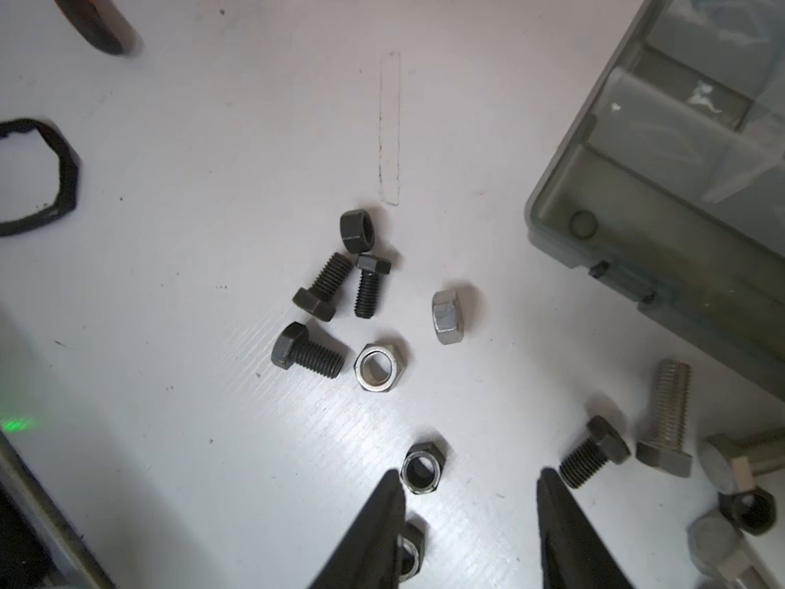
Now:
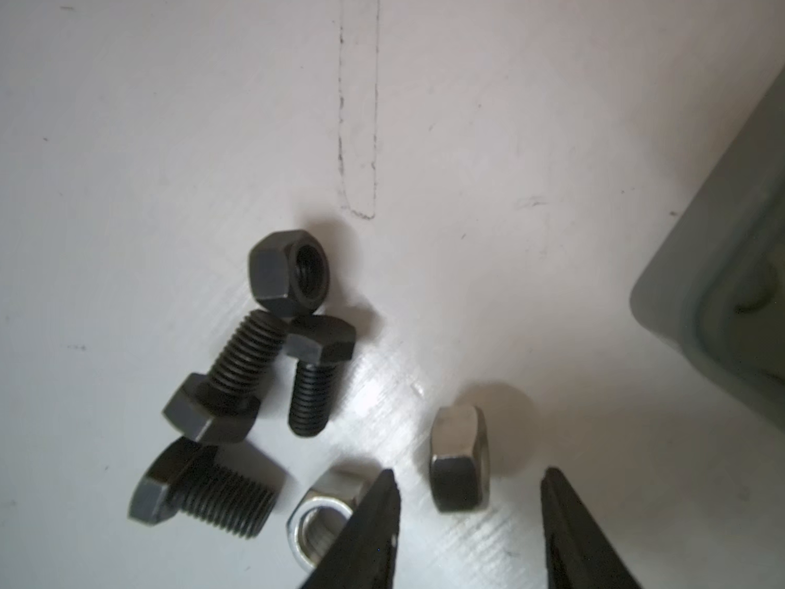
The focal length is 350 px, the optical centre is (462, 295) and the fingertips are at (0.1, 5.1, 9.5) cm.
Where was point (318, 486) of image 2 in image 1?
[371, 344]
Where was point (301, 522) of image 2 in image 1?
[363, 360]
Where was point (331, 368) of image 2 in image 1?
[379, 277]
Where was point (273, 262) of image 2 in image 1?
[352, 222]
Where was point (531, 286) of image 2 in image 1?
[480, 235]
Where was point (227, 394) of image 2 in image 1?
[325, 293]
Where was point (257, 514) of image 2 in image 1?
[335, 366]
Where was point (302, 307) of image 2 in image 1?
[364, 246]
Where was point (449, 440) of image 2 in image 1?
[440, 300]
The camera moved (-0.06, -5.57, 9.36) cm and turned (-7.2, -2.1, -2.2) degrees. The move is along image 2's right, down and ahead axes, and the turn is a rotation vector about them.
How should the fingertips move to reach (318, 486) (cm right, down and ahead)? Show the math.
Match in image 1: (371, 344)
Lens distortion: small
With the camera's turn undone = (371, 344) rotated by (7.2, 2.1, 2.2) degrees = (384, 296)
Disparity in y = 296 - 486 = -190 px
Pixels from centre = 296 - 295 = 1 px
Depth = (focal length × move down - pixels from centre × move ahead) / disparity = (350 × (-5.57) - 1 × 9.36) / (-190) = (-1949.5 - 9.36) / (-190) = -1958.86 / (-190) = 10.3 cm
Right of the camera ≈ -4.2 cm
Down from the camera ≈ 5.3 cm
From the fingertips = (right, down, depth) - fingertips = (-4.2, 5.3, 10.3) - (0.1, 5.1, 9.5) = (-4.3, 0.2, 0.8) cm
Between the fingers? maybe
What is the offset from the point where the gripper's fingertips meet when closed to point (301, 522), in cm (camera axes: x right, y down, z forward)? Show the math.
Match in image 1: (363, 360)
Lens distortion: small
With the camera's turn undone = (363, 360) rotated by (7.2, 2.1, 2.2) degrees = (377, 311)
Disparity in y = 311 - 522 = -211 px
Pixels from centre = 311 - 295 = 16 px
Depth = (focal length × move down - pixels from centre × move ahead) / disparity = (350 × (-5.57) - 16 × 9.36) / (-211) = (-1949.5 - 149.76) / (-211) = -2099.26 / (-211) = 9.9 cm
Right of the camera ≈ -4.6 cm
Down from the camera ≈ 6.0 cm
From the fingertips = (right, down, depth) - fingertips = (-4.6, 6.0, 9.9) - (0.1, 5.1, 9.5) = (-4.7, 0.9, 0.4) cm
Between the fingers? maybe
